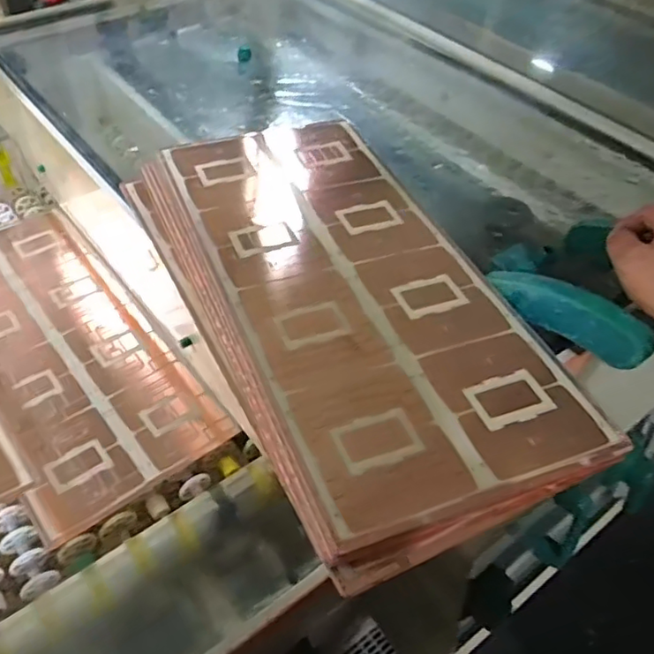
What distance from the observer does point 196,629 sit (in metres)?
0.511

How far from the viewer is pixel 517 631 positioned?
4.791 feet

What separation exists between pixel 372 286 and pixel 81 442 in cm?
36.2

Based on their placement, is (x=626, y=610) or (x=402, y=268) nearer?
(x=402, y=268)

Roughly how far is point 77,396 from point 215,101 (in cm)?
47.8

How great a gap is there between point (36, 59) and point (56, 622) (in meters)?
0.942

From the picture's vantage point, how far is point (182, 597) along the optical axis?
516 millimetres

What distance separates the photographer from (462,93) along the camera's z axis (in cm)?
98.3

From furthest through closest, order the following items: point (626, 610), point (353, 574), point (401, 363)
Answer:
point (626, 610), point (401, 363), point (353, 574)

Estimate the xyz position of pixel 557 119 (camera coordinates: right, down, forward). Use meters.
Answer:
(0.317, -0.289, 0.872)

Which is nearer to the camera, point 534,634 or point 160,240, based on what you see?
point 160,240

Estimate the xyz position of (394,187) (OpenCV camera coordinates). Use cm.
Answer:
(7.2, -15.4, 66.5)

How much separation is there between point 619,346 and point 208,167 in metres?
0.448

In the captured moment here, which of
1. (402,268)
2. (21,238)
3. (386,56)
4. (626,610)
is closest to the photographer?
(402,268)

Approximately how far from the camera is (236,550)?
56.3cm

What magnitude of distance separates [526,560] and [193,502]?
1.873 ft

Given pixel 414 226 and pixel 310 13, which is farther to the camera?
pixel 310 13

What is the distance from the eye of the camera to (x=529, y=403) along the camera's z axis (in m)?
0.486

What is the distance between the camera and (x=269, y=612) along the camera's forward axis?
48.2 cm

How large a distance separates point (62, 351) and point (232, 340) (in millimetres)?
318

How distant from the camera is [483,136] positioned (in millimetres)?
1009

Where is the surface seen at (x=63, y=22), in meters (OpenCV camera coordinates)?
(-0.462, -0.532, 0.983)

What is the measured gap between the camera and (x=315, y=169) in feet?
2.360
